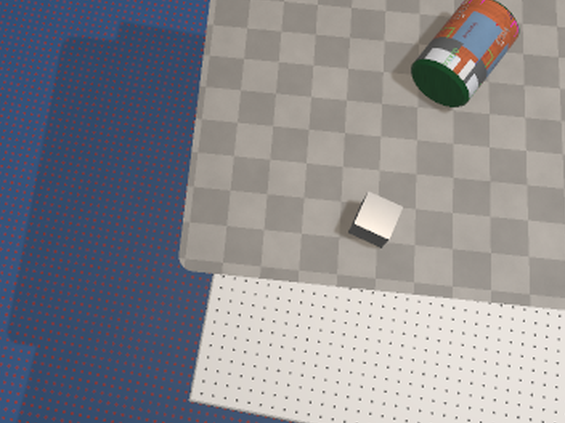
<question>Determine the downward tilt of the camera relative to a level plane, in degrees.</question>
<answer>73 deg</answer>
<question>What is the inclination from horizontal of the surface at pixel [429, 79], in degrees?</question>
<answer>90 deg</answer>
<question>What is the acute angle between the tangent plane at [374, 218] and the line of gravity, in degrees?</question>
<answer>90 deg</answer>
